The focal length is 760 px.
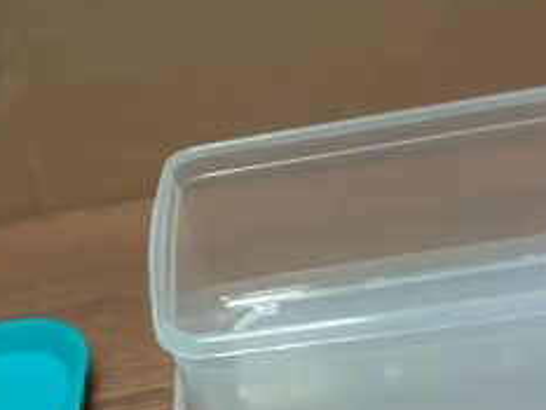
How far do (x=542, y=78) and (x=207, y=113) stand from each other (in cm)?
25.7

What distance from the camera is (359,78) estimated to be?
0.61 m

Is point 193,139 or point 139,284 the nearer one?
point 139,284

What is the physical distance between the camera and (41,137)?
23.91 inches

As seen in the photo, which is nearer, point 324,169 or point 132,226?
point 324,169

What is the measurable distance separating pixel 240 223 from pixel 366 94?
220 mm

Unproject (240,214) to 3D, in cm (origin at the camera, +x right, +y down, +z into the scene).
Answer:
(-2.0, 0.5, 43.5)

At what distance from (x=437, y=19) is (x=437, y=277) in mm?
227

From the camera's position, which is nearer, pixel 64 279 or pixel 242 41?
pixel 64 279

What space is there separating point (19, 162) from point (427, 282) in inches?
13.73

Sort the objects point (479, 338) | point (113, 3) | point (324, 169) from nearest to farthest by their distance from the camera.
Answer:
point (479, 338) < point (324, 169) < point (113, 3)

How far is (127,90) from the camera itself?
59.6 cm

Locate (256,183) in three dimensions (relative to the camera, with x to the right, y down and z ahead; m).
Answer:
(-0.011, -0.012, 0.426)

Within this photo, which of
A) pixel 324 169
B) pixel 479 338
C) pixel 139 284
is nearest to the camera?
pixel 479 338

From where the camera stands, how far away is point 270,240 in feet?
1.47

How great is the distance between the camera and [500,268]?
1.514 ft

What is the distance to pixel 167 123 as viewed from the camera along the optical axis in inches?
24.00

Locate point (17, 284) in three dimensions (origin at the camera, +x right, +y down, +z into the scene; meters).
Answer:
(-0.184, 0.057, 0.526)

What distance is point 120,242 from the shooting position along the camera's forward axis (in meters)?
0.57

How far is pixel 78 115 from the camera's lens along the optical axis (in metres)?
0.60

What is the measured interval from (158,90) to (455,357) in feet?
1.23

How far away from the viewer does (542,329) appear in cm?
28.0

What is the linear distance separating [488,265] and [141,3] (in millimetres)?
308
